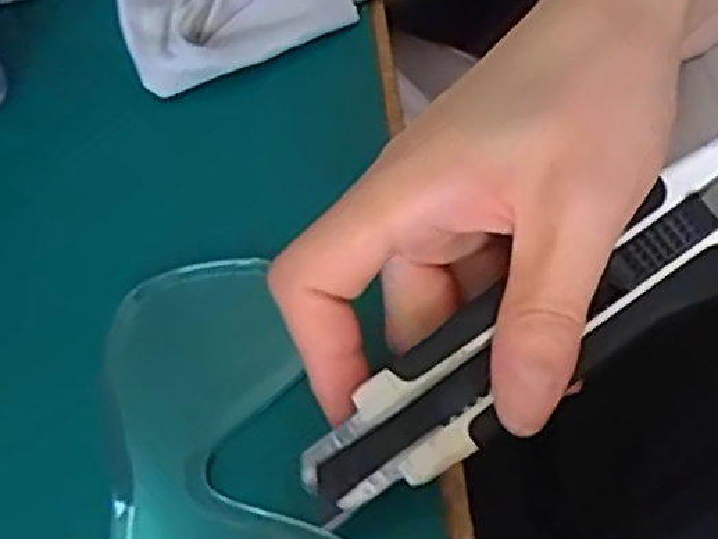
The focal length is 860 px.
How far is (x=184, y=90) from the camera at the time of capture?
12.80 inches

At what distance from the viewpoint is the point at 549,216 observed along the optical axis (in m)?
0.20

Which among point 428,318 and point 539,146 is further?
point 428,318

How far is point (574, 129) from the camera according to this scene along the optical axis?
203 mm

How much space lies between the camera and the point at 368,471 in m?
0.21

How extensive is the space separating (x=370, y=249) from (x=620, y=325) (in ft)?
0.22

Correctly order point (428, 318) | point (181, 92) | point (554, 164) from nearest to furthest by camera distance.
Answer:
point (554, 164) → point (428, 318) → point (181, 92)

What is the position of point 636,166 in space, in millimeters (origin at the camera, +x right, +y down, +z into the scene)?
(68, -25, 205)

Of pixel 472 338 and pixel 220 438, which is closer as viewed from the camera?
pixel 472 338

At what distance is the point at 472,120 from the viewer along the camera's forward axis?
0.21 metres

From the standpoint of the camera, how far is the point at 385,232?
209 millimetres

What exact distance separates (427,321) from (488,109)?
6.1cm

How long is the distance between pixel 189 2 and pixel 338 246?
0.16m

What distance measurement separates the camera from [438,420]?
0.719 ft

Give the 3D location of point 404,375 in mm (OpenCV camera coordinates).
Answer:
(12, 27, 216)

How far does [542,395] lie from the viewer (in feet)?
0.68

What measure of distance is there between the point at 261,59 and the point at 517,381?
18.2 cm

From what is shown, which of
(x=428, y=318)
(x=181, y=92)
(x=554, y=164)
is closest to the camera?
(x=554, y=164)

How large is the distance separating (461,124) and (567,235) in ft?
0.12

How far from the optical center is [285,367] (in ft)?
0.83

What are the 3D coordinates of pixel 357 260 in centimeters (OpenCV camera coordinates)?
(0.0, -0.2, 21.2)

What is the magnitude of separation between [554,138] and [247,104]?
15.7 cm

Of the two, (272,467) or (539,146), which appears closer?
(539,146)
